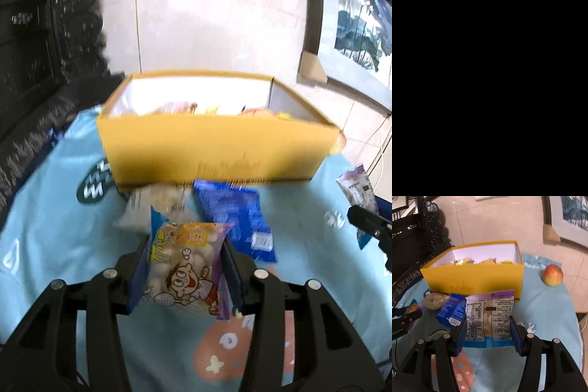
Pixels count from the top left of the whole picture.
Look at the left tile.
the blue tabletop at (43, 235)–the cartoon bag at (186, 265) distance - 9.3 in
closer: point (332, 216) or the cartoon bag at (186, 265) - the cartoon bag at (186, 265)
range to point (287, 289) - 2.7 in
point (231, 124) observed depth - 7.4 in
